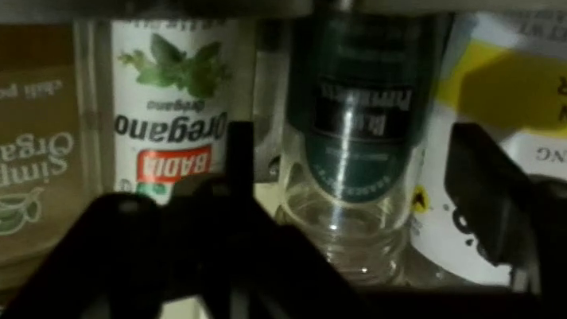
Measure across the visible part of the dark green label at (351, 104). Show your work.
Real size ≈ 3.9 cm
Endpoints: (288, 98), (425, 112)
Size in the image = √((425 - 288)² + (112 - 98)²) = 138 px
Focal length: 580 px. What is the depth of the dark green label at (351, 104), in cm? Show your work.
Distance = focal length × real size / size in the image = 580 × 3.9 / 138 = 16.4 cm
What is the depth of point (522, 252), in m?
0.116
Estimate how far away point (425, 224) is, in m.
0.198
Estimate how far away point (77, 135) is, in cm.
14.8
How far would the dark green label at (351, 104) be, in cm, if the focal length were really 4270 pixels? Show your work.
Distance = focal length × real size / size in the image = 4270 × 3.9 / 138 = 120.7 cm
